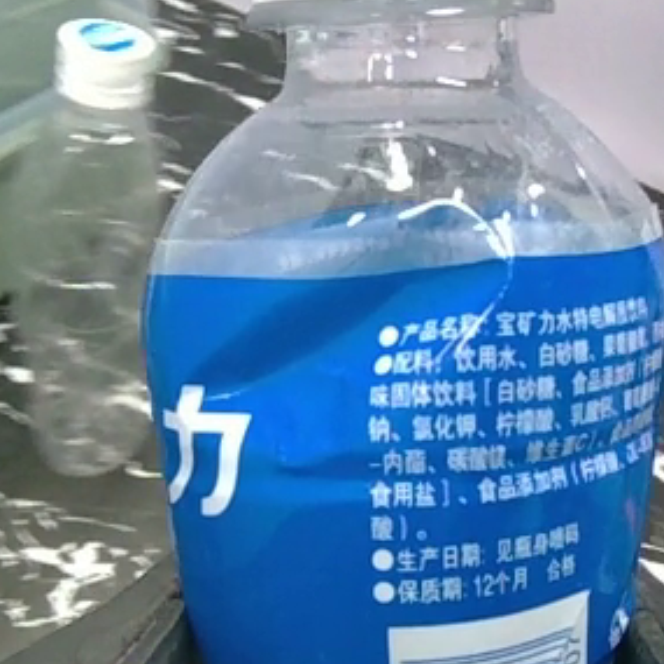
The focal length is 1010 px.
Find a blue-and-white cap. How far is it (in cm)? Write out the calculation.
Location: (106, 50)
Endpoints: (57, 64), (154, 64)
Size in pixels = 154 - 57 = 97 px
Actual size ≈ 3.4 cm
Depth = focal length * actual size / size in pixels = 1010 * 3.4 / 97 = 35.4 cm
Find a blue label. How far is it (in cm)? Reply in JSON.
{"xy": [406, 413], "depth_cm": 8.8}
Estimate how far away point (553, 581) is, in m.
0.095
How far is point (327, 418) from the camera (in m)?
0.089
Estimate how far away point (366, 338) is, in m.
0.088
